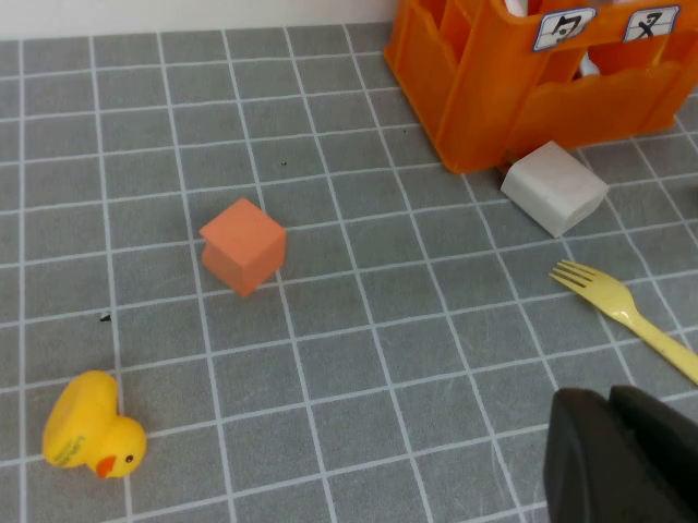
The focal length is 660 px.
Operator: How wide do my fingers need to spread to hold the white block in centimetres?
Robot: About 6.2 cm across.
Operator: Could you work out the distance between the small yellow rubber duck near [94, 426] and the white block near [555, 187] in centimetres?
Robot: It comes to 31.9 cm.
Operator: Find which of the small yellow rubber duck and the white block lies farther from the camera.
Robot: The white block is further.
